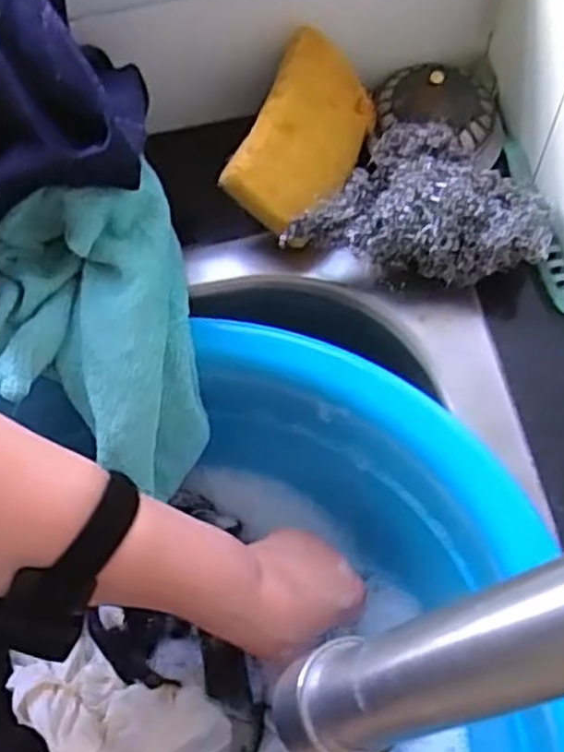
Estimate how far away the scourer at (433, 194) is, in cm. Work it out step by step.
Endpoints: (325, 199), (543, 259)
Real size ~ 13.1 cm
Size in pixels = sqrt((543 - 325)**2 + (259 - 199)**2) = 226 px
Focal length ~ 700 px
Distance = focal length * real size / size in pixels = 700 * 13.1 / 226 = 40.6 cm
